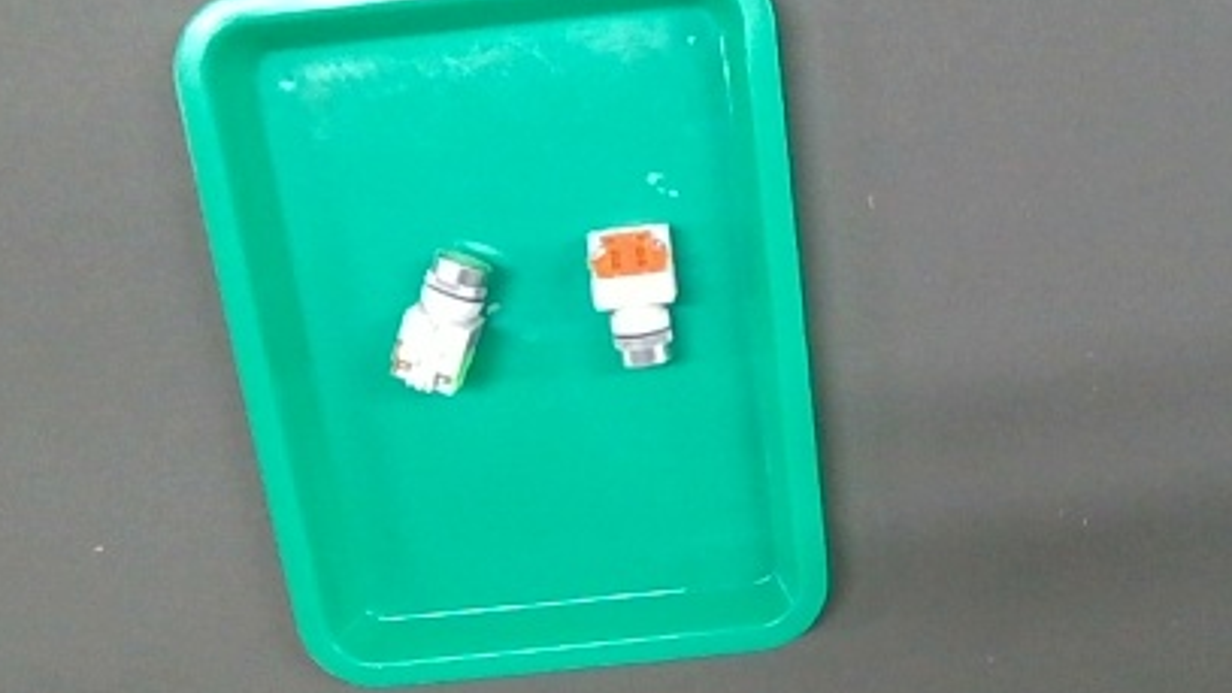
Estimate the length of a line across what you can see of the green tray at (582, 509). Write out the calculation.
Real size: about 26.2 cm
Edge pixels: (235, 350), (797, 287)
Size in the image = sqrt((797 - 235)^2 + (350 - 287)^2) = 566 px
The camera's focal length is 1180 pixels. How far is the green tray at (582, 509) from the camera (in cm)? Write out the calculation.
Distance = focal length * real size / size in the image = 1180 * 26.2 / 566 = 54.6 cm
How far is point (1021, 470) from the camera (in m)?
0.59
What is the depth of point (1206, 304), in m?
0.57
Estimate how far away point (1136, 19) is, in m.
0.54
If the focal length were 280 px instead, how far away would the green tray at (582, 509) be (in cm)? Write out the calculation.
Distance = focal length * real size / size in the image = 280 * 26.2 / 566 = 13.0 cm
